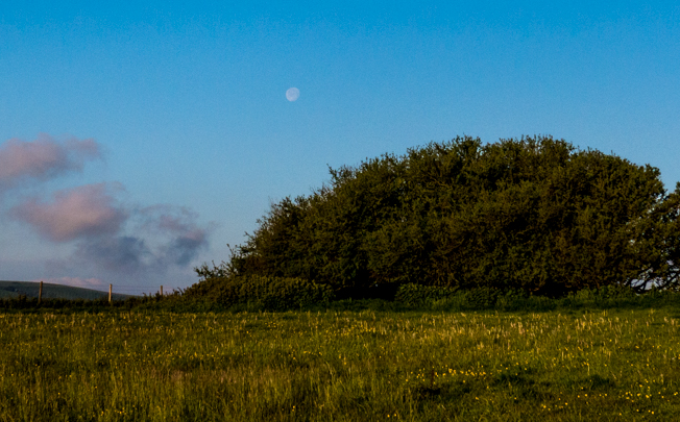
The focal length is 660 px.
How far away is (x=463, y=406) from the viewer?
32.2 feet

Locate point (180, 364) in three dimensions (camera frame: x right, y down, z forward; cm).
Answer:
(-330, 318, 1404)

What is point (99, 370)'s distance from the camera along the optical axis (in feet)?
43.8

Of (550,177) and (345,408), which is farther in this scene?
(550,177)

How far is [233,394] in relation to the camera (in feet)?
34.8

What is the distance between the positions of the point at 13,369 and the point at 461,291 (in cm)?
2791

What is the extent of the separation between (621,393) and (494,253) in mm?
28771

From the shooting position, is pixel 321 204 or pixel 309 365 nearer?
pixel 309 365

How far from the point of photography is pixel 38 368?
44.6 ft

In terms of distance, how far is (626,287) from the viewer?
36.6 metres

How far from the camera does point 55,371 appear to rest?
13.5 m

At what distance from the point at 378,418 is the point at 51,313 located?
2765 centimetres

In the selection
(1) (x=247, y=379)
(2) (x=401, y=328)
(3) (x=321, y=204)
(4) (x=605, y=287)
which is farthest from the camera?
(3) (x=321, y=204)

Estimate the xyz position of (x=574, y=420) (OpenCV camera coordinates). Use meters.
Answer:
(3.18, 2.84, 8.93)

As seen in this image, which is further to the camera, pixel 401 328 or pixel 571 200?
pixel 571 200

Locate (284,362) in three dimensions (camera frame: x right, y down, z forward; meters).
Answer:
(-1.13, 3.10, 13.77)

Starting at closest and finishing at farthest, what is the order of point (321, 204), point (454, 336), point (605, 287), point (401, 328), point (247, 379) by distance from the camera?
point (247, 379), point (454, 336), point (401, 328), point (605, 287), point (321, 204)

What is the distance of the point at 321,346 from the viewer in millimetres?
16292

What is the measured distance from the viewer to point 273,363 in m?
13.8

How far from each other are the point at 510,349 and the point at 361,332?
5.44 meters

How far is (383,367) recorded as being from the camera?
12.8 metres

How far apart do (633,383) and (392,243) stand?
29494mm

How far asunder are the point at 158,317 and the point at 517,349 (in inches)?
655
